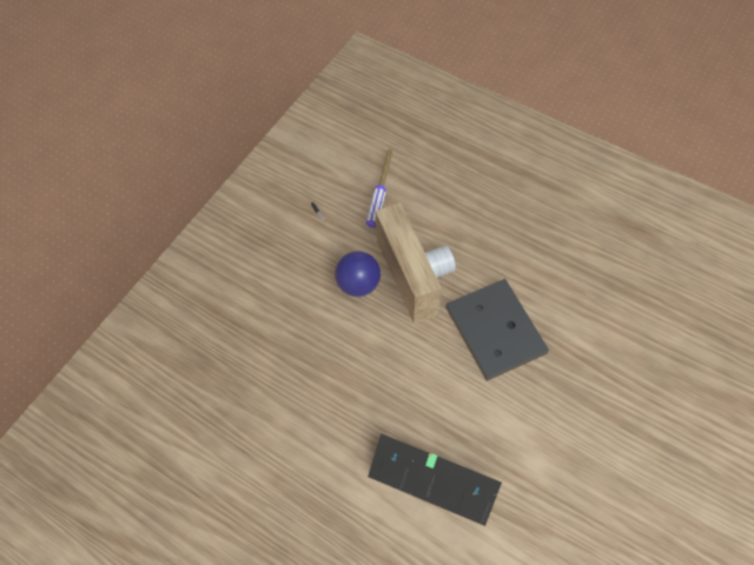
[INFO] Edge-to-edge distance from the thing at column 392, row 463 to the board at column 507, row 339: 133 mm
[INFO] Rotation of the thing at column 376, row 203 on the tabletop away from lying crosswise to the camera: 78 deg
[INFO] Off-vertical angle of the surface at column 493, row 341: 90 deg
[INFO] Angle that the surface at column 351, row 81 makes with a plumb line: 90 deg
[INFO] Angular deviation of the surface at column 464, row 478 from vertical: 44 deg
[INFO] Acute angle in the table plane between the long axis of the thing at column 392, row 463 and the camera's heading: 64 deg
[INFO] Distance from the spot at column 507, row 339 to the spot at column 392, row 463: 235 mm
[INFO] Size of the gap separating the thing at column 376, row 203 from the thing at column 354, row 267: 66 mm
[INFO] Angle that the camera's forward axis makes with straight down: 28 deg
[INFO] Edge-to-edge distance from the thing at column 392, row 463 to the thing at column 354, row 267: 205 mm
